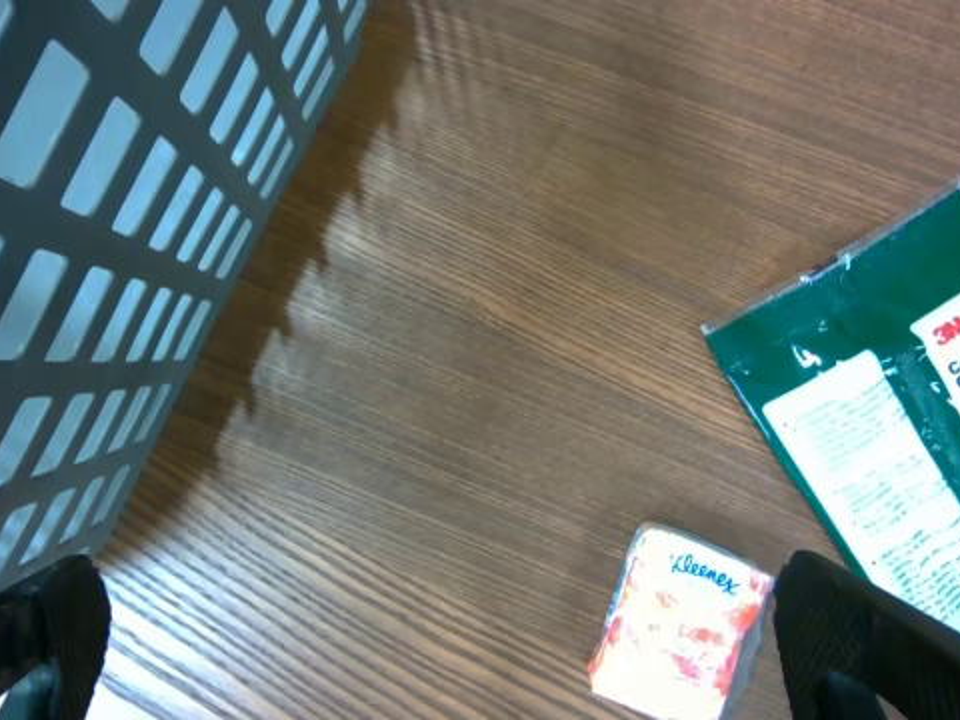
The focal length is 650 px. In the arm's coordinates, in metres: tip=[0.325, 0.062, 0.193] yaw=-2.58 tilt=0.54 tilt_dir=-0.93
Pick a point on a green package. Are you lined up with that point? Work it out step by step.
Green package: at (905, 369)
Going straight down, the gripper lands at: (463, 470)
Error right in the picture ≈ 0.194 m
Error up in the picture ≈ 0.048 m
Picture right, in the arm's axes = (cos(yaw), sin(yaw)) = (cos(-2.58), sin(-2.58)) = (-0.846, -0.533)
Picture up, in the arm's axes = (-sin(yaw), cos(yaw)) = (0.533, -0.846)
Move = error right × picture right + error up × picture up = 0.194 × (-0.846, -0.533) + 0.048 × (0.533, -0.846) = (-0.139, -0.144) m
Target = tip + move = (0.325, 0.062) + (-0.139, -0.144) = (0.186, -0.082) m
Length of the move = √((-0.139)² + (-0.144)²) = 0.200 m
Lined up (within 0.02 m)? 0.200 ≥ 0.02, so no
